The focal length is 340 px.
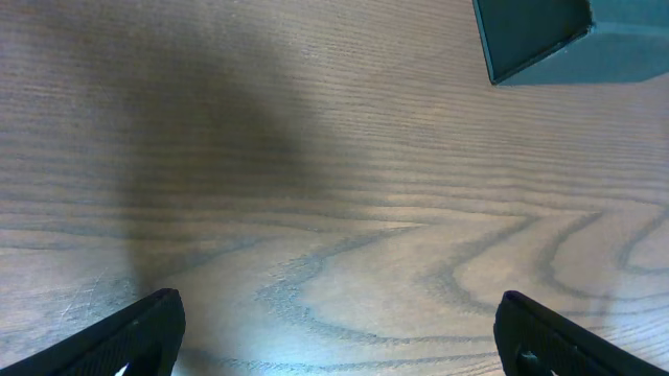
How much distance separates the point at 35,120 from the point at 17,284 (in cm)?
8.0

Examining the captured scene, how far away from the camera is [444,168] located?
0.816ft

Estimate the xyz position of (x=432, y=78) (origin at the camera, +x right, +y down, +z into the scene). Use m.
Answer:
(0.072, -0.083, 0.256)

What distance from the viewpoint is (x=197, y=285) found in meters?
0.182

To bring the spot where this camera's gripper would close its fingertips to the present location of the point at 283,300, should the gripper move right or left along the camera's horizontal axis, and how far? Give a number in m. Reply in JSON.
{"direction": "left", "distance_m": 0.030}

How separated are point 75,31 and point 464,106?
25.4 centimetres

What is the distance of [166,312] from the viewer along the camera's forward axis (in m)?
0.087

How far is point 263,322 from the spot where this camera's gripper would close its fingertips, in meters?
0.112

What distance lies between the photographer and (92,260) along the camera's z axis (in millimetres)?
168

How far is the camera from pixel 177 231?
183 millimetres

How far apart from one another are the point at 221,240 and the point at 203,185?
3.3 cm

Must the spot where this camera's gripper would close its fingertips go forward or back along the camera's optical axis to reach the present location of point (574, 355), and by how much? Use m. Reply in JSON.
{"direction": "back", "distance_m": 0.031}

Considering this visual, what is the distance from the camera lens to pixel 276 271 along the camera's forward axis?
198mm

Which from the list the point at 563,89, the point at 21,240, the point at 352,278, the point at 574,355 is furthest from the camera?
the point at 563,89

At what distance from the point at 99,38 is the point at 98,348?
0.606ft

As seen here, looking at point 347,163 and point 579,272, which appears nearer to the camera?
point 347,163

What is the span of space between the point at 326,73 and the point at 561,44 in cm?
15.6

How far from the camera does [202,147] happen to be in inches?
7.60

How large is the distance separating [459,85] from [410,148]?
7.3cm

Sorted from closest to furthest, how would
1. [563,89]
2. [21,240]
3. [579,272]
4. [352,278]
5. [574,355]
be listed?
[574,355], [21,240], [352,278], [579,272], [563,89]

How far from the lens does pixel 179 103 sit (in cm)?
19.2

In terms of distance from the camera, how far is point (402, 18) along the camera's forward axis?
0.255 m

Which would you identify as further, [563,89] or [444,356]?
[563,89]

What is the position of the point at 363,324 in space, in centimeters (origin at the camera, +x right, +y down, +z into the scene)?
(1.6, 8.4, 21.1)

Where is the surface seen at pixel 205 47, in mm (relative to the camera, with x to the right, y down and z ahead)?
(-79, -84, 202)

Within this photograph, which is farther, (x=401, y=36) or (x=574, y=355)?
(x=401, y=36)

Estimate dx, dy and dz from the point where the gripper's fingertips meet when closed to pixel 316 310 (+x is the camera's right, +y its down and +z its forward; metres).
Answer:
(-0.011, 0.039, 0.107)
